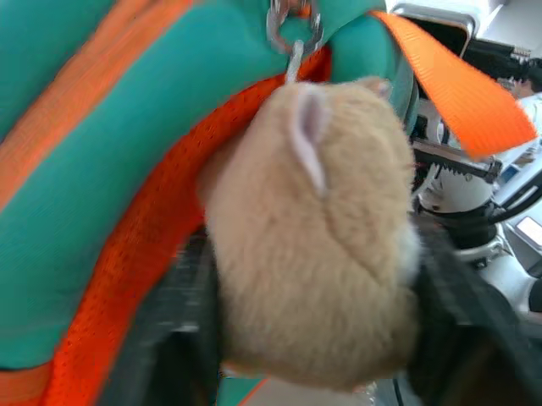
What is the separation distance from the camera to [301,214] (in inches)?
2.43

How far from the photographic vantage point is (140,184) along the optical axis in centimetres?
7.3

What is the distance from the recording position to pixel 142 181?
0.073m

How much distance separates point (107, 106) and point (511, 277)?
0.356 meters

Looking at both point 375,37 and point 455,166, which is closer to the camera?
point 375,37

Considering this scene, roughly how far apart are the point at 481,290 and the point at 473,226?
26.0 centimetres

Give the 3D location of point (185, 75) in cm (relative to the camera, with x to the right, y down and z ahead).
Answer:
(-1.7, -2.6, 6.7)

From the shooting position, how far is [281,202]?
6.3 centimetres

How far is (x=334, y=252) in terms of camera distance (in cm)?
6.1

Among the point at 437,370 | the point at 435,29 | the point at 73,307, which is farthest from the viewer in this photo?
the point at 435,29

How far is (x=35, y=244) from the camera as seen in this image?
68 mm

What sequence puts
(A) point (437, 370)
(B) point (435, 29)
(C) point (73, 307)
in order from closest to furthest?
(A) point (437, 370)
(C) point (73, 307)
(B) point (435, 29)

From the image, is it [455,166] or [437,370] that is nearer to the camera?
[437,370]

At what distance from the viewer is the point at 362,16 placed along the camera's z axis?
8.7 centimetres

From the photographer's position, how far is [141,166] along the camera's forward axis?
7.1 cm

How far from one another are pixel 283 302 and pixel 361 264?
1.6 centimetres

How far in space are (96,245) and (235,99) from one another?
1.79 inches

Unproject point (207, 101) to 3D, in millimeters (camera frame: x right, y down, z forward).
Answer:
(-13, -22, 71)

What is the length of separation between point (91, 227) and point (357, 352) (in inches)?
2.36

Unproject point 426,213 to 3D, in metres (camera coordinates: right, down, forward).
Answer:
(0.135, 0.008, 0.290)

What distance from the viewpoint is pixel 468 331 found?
5.7cm

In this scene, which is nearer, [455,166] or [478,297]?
[478,297]

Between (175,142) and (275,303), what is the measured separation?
0.040m
